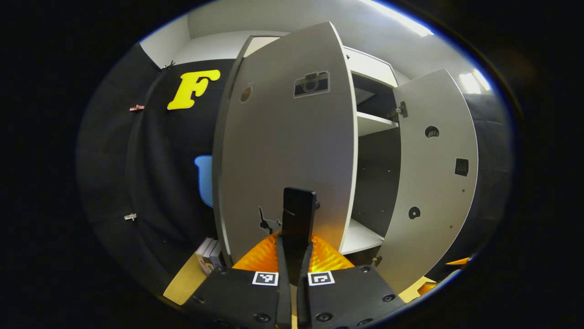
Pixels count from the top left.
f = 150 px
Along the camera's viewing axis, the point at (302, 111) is 15.2 cm out.
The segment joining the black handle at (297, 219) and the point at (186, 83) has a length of 99.3 cm.
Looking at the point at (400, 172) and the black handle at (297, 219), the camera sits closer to the black handle at (297, 219).
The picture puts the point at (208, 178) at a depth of 64.5 cm.
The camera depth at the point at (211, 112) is 63.3 cm.
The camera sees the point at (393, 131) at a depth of 37.8 cm.
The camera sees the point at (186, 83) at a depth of 57.2 cm.
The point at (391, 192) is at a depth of 39.1 cm.
